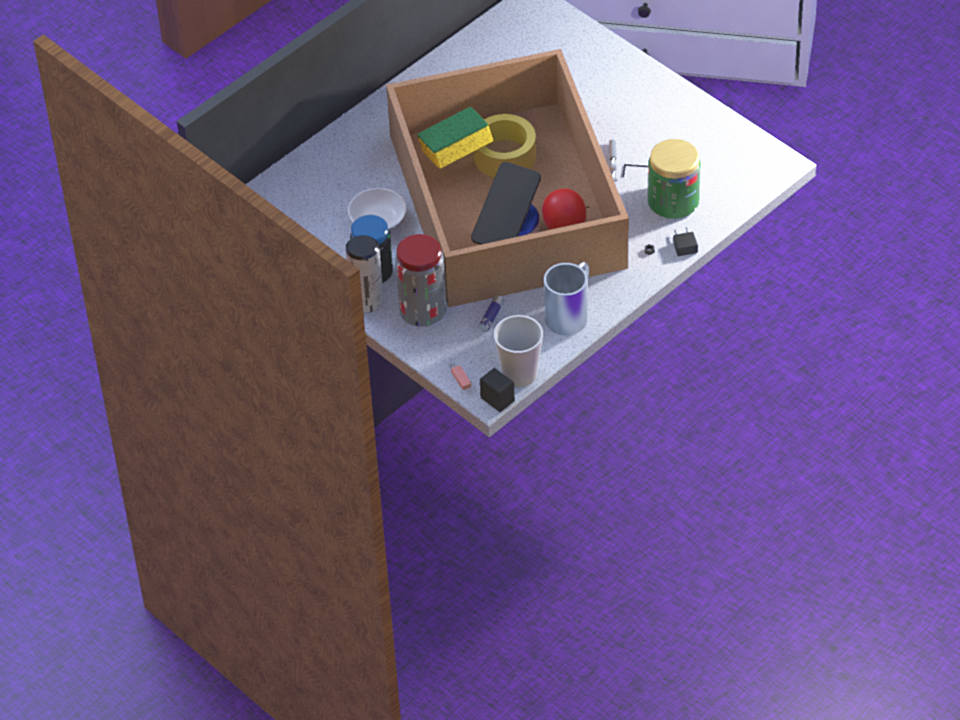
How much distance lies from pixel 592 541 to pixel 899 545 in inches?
22.22

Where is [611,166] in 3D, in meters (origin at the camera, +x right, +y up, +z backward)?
(0.218, 0.321, -5.133)

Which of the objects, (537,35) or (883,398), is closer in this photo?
(537,35)

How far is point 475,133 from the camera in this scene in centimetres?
507.4

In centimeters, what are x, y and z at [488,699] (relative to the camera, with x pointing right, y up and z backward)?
(1.5, -60.4, -550.6)

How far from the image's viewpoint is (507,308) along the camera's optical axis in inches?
194.89

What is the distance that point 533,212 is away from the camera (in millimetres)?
5031

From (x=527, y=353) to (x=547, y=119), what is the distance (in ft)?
1.963

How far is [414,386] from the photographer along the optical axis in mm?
5943

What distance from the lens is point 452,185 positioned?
16.812 ft

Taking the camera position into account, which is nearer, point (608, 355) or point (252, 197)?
point (252, 197)

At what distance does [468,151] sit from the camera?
508.5 cm

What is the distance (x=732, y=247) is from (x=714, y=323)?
0.205 meters

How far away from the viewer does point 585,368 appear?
5.994 m

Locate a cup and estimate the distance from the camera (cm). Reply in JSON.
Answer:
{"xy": [519, 348], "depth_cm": 485.5}

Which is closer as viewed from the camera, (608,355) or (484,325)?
(484,325)

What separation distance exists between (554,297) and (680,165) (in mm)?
330

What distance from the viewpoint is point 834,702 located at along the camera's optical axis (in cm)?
547.8
